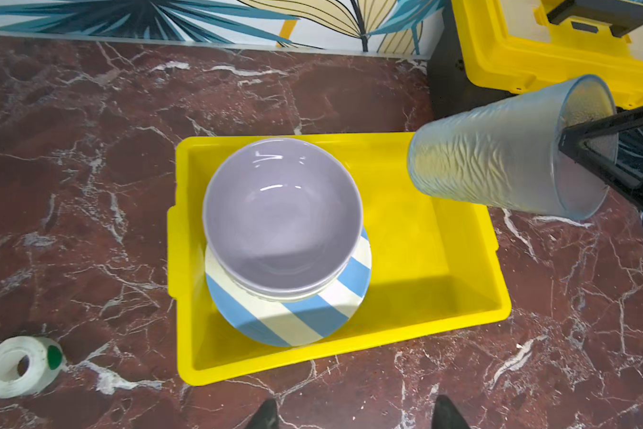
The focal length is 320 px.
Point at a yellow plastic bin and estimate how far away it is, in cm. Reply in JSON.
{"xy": [437, 289], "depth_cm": 47.2}
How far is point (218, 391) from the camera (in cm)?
37.5
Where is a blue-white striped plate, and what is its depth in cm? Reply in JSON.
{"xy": [275, 322], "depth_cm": 37.5}
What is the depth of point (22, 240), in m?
0.379
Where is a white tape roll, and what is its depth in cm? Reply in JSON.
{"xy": [1, 380], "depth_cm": 31.5}
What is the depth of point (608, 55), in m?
0.461
